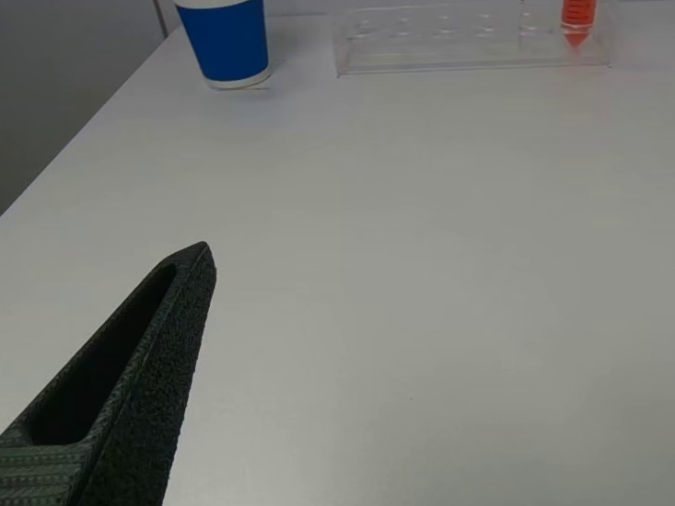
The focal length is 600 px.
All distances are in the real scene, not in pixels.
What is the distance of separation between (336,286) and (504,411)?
0.375 ft

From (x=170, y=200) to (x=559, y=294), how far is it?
25.5 cm

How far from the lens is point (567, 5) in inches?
18.75

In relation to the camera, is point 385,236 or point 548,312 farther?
point 385,236

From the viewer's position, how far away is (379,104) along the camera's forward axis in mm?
480

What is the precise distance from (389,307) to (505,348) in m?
0.062

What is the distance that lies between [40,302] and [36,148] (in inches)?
25.28

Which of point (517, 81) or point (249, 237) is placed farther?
point (517, 81)

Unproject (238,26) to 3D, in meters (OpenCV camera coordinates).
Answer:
(-0.078, -0.184, 0.501)

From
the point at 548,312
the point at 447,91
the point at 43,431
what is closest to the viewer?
the point at 43,431

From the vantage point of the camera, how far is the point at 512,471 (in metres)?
0.218

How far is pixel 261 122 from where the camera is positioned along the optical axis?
477 millimetres

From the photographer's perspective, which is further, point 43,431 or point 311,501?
point 311,501

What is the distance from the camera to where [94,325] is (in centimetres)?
31.9

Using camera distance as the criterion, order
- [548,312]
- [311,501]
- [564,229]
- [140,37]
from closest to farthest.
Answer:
[311,501] → [548,312] → [564,229] → [140,37]

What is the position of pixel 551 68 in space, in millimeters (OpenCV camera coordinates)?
(184, -159, 498)

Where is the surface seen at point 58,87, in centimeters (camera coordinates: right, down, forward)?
(-35.9, -21.4, 82.8)

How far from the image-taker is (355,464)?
0.763 ft

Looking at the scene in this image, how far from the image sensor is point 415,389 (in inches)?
10.09

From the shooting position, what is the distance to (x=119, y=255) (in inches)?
14.37

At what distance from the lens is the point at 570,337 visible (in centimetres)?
26.5

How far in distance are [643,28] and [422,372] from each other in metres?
0.468

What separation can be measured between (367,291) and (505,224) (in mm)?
93
